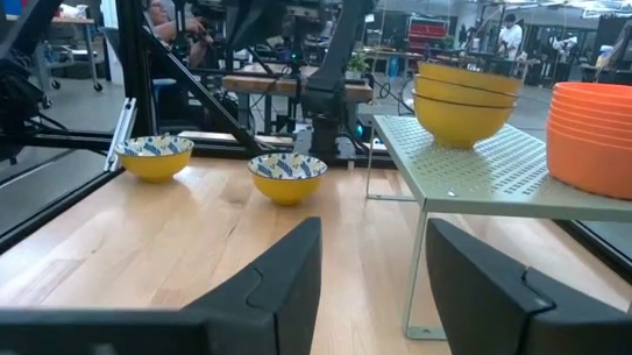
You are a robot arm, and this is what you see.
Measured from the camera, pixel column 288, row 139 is 837 mm away.
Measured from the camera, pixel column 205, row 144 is 795 mm away.
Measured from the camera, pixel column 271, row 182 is 557 mm away.
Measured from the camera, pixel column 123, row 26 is 680 mm away.
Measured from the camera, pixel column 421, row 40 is 3601 mm away.
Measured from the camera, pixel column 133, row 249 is 449 mm away.
